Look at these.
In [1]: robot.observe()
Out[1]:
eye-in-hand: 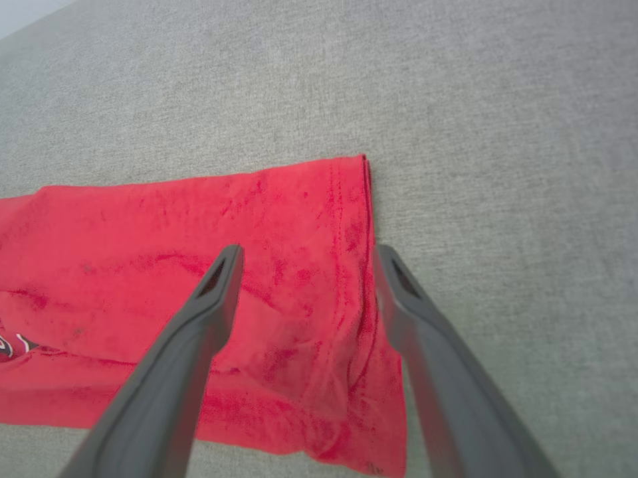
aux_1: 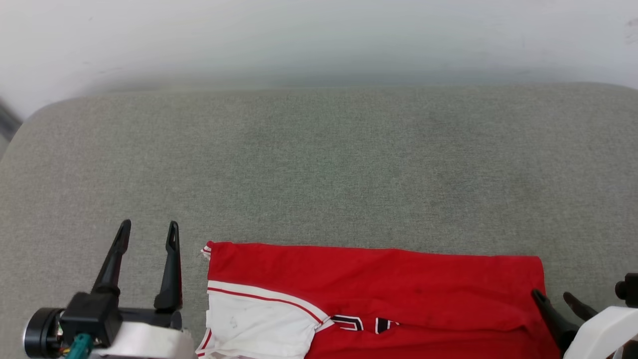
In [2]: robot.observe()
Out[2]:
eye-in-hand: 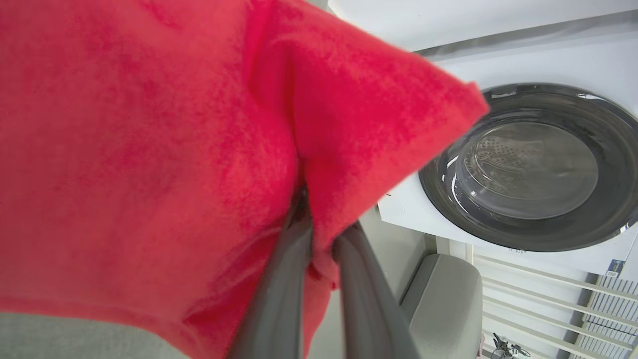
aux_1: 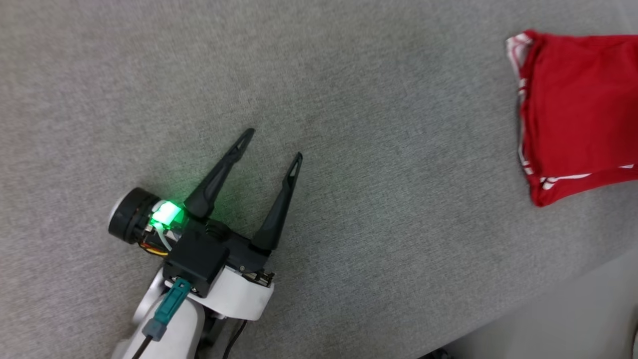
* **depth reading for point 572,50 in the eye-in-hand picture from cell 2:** 37.9 centimeters
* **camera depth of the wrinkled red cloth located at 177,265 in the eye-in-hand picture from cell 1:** 17.2 centimeters
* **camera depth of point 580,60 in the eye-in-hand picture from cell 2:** 38.1 centimeters
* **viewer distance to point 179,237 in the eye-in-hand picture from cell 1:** 17.4 centimeters
